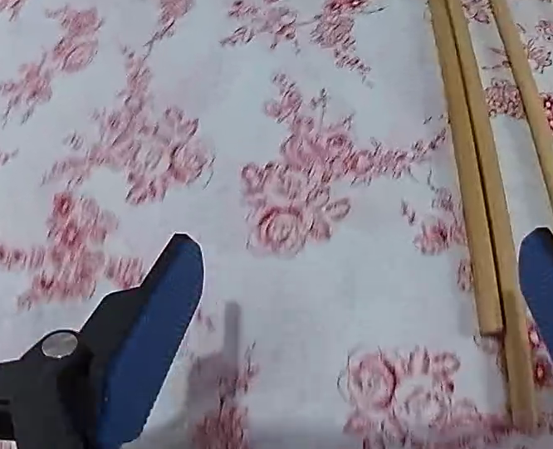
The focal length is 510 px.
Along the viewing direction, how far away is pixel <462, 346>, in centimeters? approx. 15.0 centimeters
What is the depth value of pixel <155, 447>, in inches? approx. 5.9 inches
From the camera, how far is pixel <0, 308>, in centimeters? approx. 17.5 centimeters
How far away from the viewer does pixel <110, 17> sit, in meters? approx. 0.226 meters
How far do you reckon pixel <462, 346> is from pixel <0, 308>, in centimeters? approx. 16.3 centimeters
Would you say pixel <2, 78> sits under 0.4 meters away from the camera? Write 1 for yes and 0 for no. 1
